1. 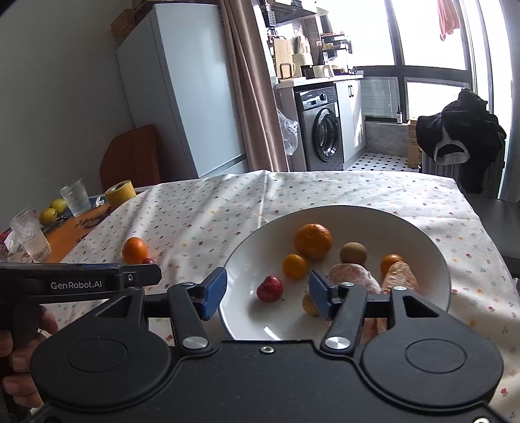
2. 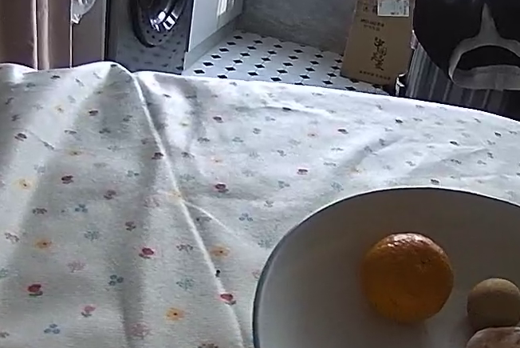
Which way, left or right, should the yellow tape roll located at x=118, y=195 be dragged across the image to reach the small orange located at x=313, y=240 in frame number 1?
right
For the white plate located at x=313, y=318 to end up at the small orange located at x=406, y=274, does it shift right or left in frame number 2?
right
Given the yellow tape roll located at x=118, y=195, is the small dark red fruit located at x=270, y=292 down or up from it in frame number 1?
down
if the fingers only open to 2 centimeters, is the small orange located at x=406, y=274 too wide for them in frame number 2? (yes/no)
yes
